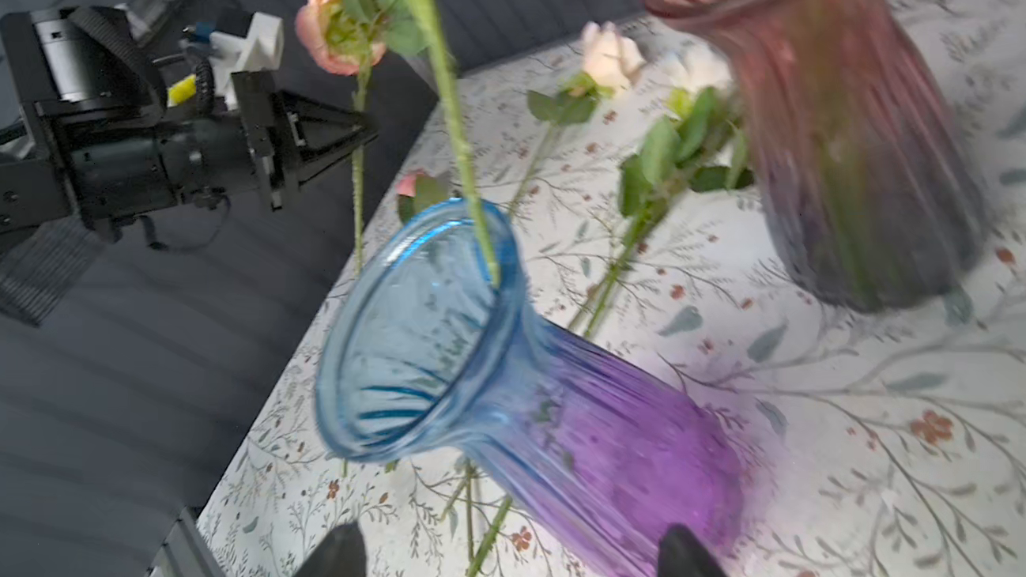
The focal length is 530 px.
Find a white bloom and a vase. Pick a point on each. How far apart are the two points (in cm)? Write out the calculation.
White bloom: at (613, 59), depth: about 55.6 cm
Vase: at (408, 343), depth: about 23.3 cm
Offset across the image: about 27.2 cm
Depth offset = 55.6 - 23.3 = 32.3 cm
Distance = sqrt(offset across the image^2 + depth offset^2) = sqrt(27.2^2 + 32.3^2) = 42.2 cm
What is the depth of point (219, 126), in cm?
37.8
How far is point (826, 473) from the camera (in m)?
0.279
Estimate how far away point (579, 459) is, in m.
0.223
